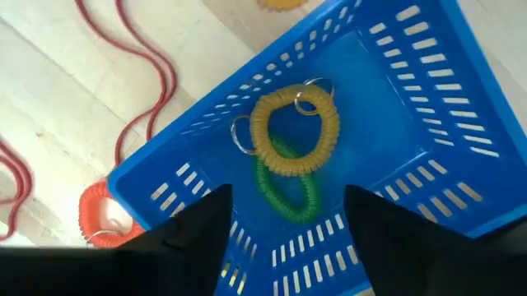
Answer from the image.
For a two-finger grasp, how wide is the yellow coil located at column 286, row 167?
Around 4.8 centimetres

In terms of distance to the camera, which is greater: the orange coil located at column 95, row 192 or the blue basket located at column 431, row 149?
The orange coil

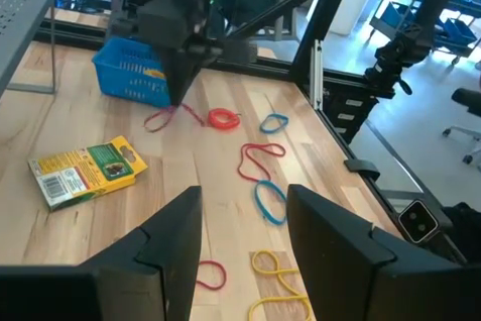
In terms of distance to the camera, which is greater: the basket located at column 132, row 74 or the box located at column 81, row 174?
The basket

